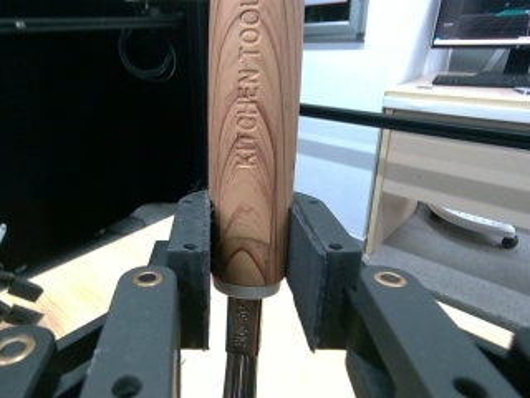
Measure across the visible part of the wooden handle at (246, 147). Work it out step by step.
True size ~ 2.2 cm
Opposite edges: (209, 146), (293, 150)
Apparent size = sqrt((293 - 209)**2 + (150 - 146)**2) = 84 px
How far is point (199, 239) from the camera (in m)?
0.080
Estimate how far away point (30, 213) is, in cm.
149.5
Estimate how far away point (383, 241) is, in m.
1.728
